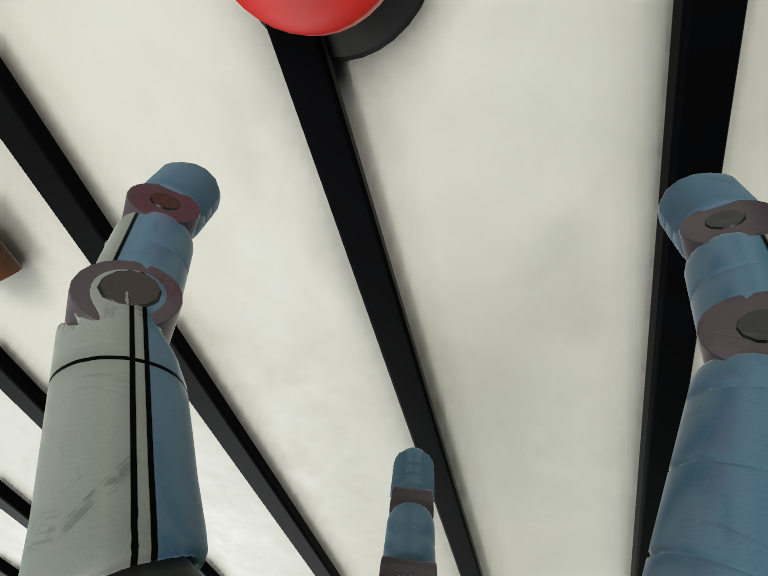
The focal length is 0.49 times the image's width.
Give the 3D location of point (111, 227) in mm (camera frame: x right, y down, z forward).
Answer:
(-183, -41, 262)

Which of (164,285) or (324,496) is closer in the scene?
(164,285)

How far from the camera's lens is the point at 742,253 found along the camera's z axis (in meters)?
0.074

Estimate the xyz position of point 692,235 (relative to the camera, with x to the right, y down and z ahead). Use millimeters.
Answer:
(67, -11, 85)

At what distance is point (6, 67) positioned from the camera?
0.216 metres

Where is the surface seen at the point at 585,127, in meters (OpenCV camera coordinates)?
(0.104, -0.083, 0.202)

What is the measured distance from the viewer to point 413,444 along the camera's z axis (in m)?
0.349

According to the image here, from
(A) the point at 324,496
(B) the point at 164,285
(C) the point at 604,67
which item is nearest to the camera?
(B) the point at 164,285

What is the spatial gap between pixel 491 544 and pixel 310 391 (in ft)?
0.904

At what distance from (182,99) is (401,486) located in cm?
22.8

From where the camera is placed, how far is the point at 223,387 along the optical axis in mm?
338

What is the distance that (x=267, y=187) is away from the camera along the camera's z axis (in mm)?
239

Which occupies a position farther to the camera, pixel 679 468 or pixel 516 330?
pixel 516 330

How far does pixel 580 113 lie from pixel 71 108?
0.283 m

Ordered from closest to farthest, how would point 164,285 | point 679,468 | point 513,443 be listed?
point 679,468
point 164,285
point 513,443

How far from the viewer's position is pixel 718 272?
75mm

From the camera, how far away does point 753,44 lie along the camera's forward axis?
6.97 inches

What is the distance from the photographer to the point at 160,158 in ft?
0.776

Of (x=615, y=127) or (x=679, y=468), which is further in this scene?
(x=615, y=127)

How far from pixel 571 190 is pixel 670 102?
57mm

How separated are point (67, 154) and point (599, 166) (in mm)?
314

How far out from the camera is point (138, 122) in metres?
0.227

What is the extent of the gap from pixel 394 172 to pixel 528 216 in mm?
83
